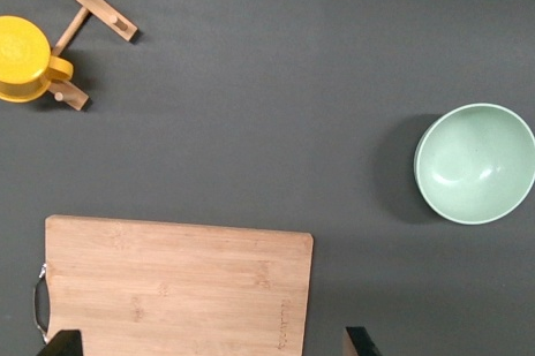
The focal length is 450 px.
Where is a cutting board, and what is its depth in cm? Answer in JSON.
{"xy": [189, 312], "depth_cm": 56.8}
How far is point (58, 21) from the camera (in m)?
0.53
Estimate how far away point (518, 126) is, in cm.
49.5
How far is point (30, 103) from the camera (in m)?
0.54
